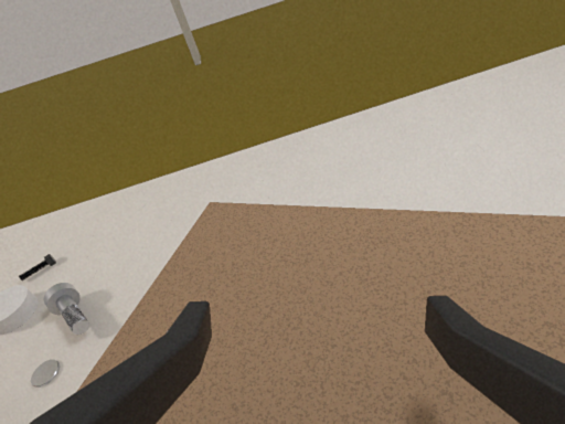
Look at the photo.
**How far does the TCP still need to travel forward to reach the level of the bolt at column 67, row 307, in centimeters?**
14.8 centimeters

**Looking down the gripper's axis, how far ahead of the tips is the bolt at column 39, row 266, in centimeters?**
21.7 centimeters

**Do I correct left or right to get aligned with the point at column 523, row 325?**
right

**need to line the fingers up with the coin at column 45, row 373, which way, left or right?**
left

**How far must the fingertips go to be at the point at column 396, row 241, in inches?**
3.2 inches

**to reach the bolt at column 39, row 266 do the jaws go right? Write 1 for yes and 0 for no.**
0

